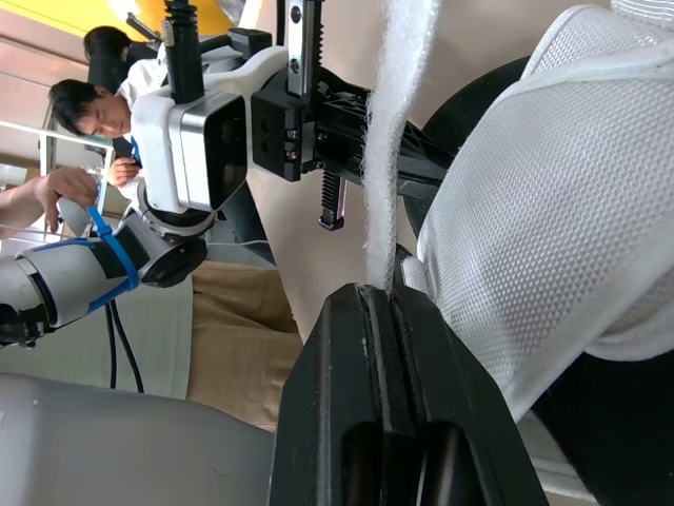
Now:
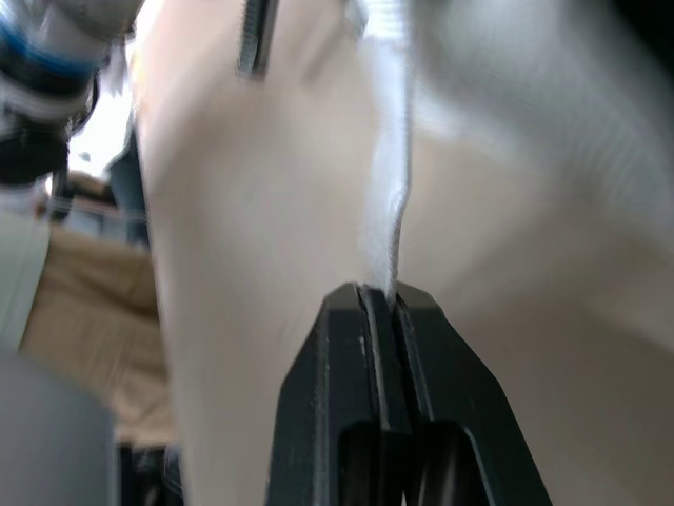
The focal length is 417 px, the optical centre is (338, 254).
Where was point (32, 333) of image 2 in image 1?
[197, 357]
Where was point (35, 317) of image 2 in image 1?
[197, 344]
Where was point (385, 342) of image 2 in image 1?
on the gripper
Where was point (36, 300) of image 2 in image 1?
[194, 330]
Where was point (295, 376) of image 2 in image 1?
on the gripper
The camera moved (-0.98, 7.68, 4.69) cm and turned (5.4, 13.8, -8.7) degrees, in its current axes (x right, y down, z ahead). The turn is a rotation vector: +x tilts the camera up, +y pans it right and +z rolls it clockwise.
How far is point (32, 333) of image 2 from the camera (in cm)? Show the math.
In image 1: (197, 357)
Lens distortion: small
Corrected for the turn = (197, 357) rotated by (-5.4, -13.8, 8.7) degrees = (46, 381)
Shift in y = 381 - 333 = 48 px
Pixels from centre = 381 - 254 = 127 px
Depth = (focal length × move down - pixels from centre × move ahead) / shift = (417 × 7.68 - 127 × 4.69) / 48 = (3202.56 - 595.63) / 48 = 2606.93 / 48 = 54.3 cm
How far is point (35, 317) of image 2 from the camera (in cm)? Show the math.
In image 1: (197, 344)
Lens distortion: small
Corrected for the turn = (197, 344) rotated by (-5.4, -13.8, 8.7) degrees = (49, 366)
Shift in y = 366 - 317 = 49 px
Pixels from centre = 366 - 254 = 112 px
Depth = (focal length × move down - pixels from centre × move ahead) / shift = (417 × 7.68 - 112 × 4.69) / 49 = (3202.56 - 525.28) / 49 = 2677.28 / 49 = 54.6 cm
